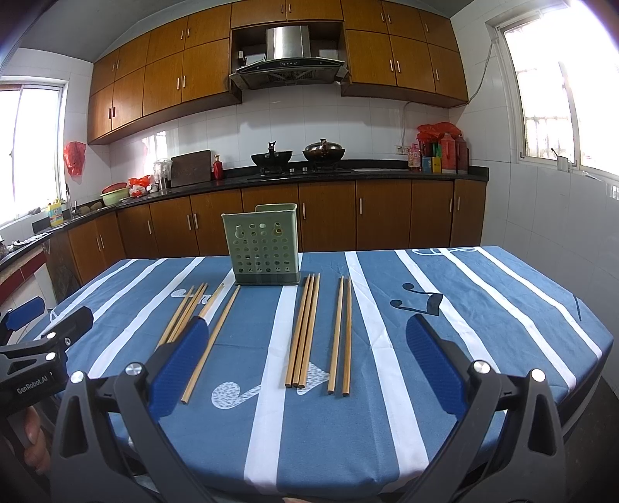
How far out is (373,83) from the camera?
4.658 ft

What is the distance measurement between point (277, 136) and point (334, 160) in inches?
23.60

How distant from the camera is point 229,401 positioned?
0.669 feet

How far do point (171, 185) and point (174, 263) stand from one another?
173.6 cm

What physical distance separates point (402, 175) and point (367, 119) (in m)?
0.75

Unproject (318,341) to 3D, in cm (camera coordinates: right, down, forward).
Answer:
(1.3, 11.6, 29.6)

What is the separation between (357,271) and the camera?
484 mm

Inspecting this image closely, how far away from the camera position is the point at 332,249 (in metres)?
1.66

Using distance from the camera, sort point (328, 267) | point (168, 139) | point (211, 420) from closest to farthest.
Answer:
point (211, 420), point (328, 267), point (168, 139)

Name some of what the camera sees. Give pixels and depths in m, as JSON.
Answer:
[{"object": "tablecloth", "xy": [483, 310], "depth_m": 0.309}, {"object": "green perforated utensil holder", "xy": [263, 246], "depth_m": 0.419}]

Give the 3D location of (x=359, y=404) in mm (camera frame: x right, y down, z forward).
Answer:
(51, 152, 199)

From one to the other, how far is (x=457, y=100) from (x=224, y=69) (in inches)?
76.94

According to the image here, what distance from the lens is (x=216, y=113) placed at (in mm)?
1761

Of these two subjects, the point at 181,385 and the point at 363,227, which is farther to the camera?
the point at 363,227

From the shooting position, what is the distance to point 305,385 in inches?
8.93

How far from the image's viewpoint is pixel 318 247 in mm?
1645

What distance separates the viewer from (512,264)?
45.2 cm

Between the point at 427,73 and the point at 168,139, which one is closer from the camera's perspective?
the point at 427,73
